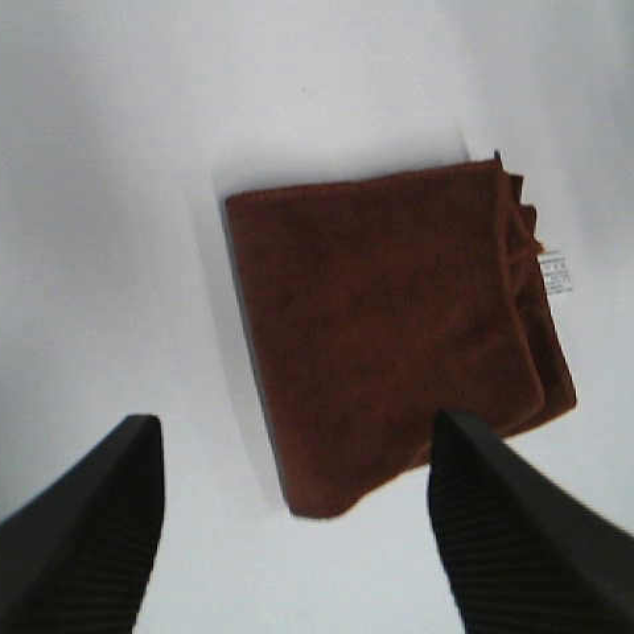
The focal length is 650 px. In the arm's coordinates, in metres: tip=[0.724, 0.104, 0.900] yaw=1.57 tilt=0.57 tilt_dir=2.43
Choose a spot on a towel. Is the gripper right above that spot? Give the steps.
Towel: at (392, 293)
Going straight down, the gripper lands at: (129, 380)
Gap right in the picture ~ 0.119 m
Gap up in the picture ~ 0.041 m
Picture right, in the arm's axes = (cos(yaw), sin(yaw)) = (cos(1.57), sin(1.57)) = (0.001, 1.000)
Picture up, in the arm's axes = (-sin(yaw), cos(yaw)) = (-1.000, 0.001)
Move = gap right * picture right + gap up * picture up = 0.119 * (0.001, 1.000) + 0.041 * (-1.000, 0.001) = (-0.041, 0.119) m
Target = tip + move = (0.724, 0.104) + (-0.041, 0.119) = (0.683, 0.223) m
Length of the move = sqrt((-0.041)**2 + 0.119**2) = 0.126 m
Lined up (within 0.02 m)? 0.126 >= 0.02, so no
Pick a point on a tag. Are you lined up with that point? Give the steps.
Tag: at (554, 267)
Going straight down, the gripper lands at: (129, 380)
Gap right in the picture ~ 0.230 m
Gap up in the picture ~ 0.059 m
Picture right, in the arm's axes = (cos(yaw), sin(yaw)) = (cos(1.57), sin(1.57)) = (0.001, 1.000)
Picture up, in the arm's axes = (-sin(yaw), cos(yaw)) = (-1.000, 0.001)
Move = gap right * picture right + gap up * picture up = 0.230 * (0.001, 1.000) + 0.059 * (-1.000, 0.001) = (-0.059, 0.230) m
Target = tip + move = (0.724, 0.104) + (-0.059, 0.230) = (0.665, 0.334) m
Length of the move = sqrt((-0.059)**2 + 0.230**2) = 0.237 m
Lined up (within 0.02 m)? 0.237 >= 0.02, so no
